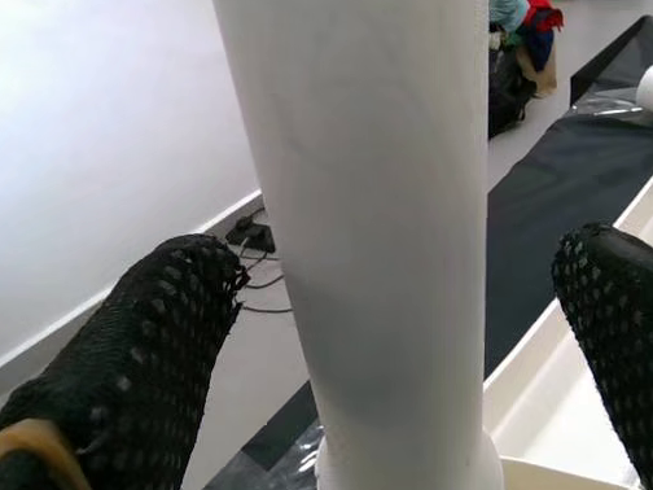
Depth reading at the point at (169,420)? about 0.07 meters
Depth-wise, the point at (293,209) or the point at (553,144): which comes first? the point at (293,209)
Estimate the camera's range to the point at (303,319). about 0.09 meters
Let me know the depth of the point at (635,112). about 0.38 meters
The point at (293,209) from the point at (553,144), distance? about 0.35 meters
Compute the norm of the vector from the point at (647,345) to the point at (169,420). about 0.07 meters
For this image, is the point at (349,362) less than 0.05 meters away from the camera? no
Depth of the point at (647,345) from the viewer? about 0.07 meters
